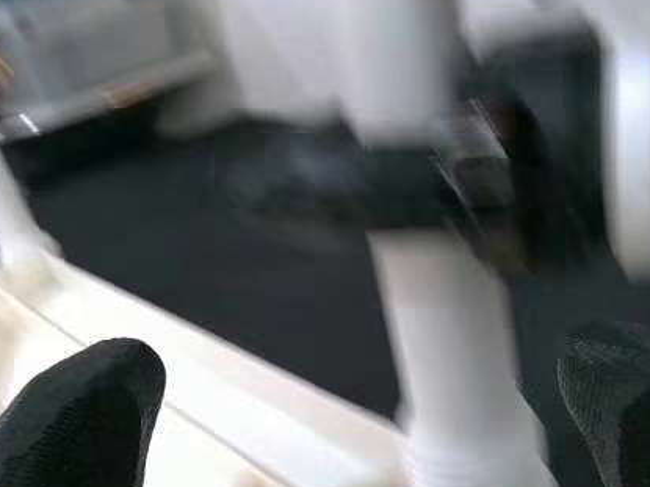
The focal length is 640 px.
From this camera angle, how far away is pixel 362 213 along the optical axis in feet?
0.53

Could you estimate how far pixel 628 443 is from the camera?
0.08m

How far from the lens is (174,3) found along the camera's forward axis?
90.3 centimetres

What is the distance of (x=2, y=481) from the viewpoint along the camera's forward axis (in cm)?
6.3

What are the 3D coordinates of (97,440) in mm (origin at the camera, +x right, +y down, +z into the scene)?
(-27, 24, 75)

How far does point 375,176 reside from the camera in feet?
0.52

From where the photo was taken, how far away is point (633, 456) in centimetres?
8.1

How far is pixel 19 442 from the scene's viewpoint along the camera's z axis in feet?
0.22

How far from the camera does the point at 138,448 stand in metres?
0.09

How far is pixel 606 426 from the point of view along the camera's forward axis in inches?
3.42
